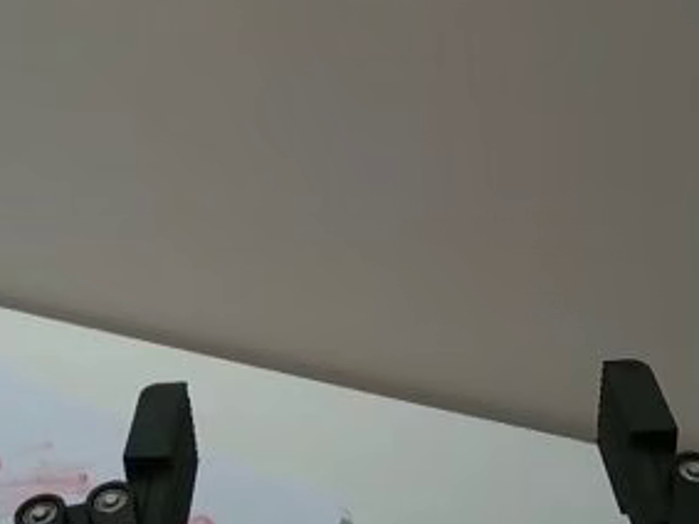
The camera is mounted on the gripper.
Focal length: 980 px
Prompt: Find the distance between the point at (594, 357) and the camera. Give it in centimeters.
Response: The estimated depth of the point at (594, 357) from the camera is 45.7 cm.

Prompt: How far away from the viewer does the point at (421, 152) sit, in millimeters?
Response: The range from the camera to the point at (421, 152) is 437 mm.

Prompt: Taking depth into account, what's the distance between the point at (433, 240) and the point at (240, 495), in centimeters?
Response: Going straight from the point at (433, 240) to the point at (240, 495) covers 14.3 cm.

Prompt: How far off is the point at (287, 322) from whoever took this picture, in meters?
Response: In this image, the depth of the point at (287, 322) is roughly 0.514 m.

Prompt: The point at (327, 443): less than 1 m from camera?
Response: Yes

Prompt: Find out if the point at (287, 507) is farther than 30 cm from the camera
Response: Yes

